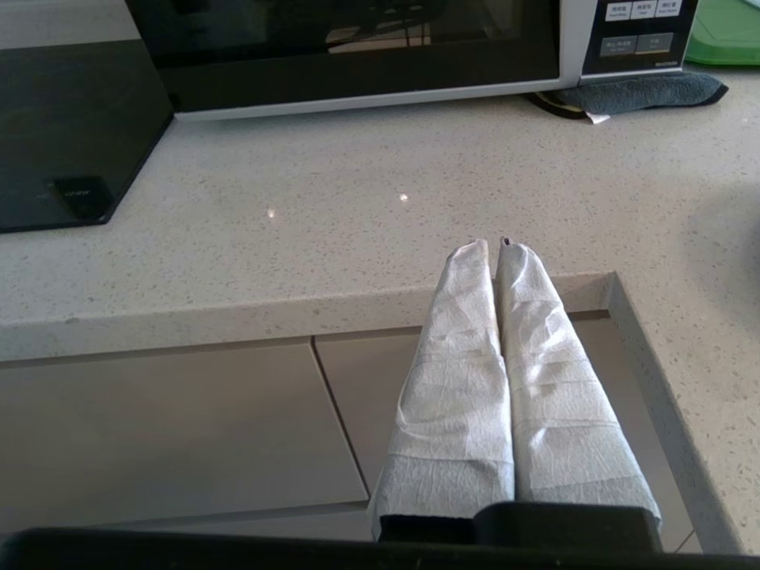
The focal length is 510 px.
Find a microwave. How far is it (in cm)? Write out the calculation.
Pixel: (253, 58)
Opposite edges: (151, 59), (682, 59)
Span in the image = 682 − 151 = 531 px
Actual span ≈ 48.2 cm
Distance from the camera = focal length × actual span ÷ span in the image = 510 × 48.2 ÷ 531 = 46.3 cm
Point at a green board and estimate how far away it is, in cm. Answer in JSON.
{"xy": [742, 36], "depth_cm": 56.5}
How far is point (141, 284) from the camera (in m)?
0.37
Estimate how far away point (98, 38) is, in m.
0.74
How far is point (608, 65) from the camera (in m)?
0.47
